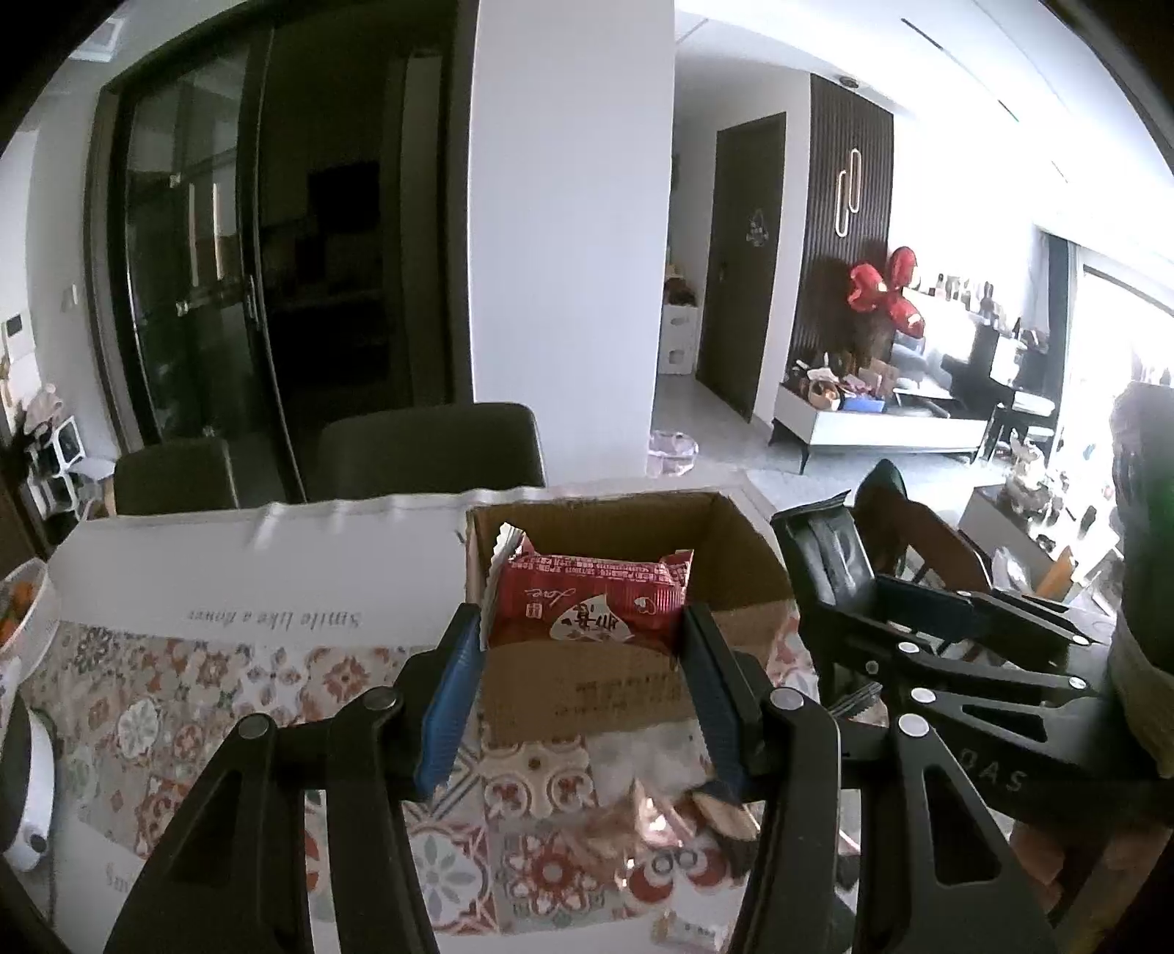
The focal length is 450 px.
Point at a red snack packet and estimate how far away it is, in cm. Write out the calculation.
Location: (548, 597)
Opposite edges: (495, 589), (682, 606)
Apparent size = sqrt((682 - 495)^2 + (606 - 589)^2) = 188 px
Real size ≈ 4.8 cm
Distance from the camera = focal length * real size / apparent size = 450 * 4.8 / 188 = 11.5 cm
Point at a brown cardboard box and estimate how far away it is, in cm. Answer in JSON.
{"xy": [540, 690], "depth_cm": 29.3}
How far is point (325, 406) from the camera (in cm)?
141.9
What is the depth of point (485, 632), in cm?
11.2
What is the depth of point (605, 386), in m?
1.44
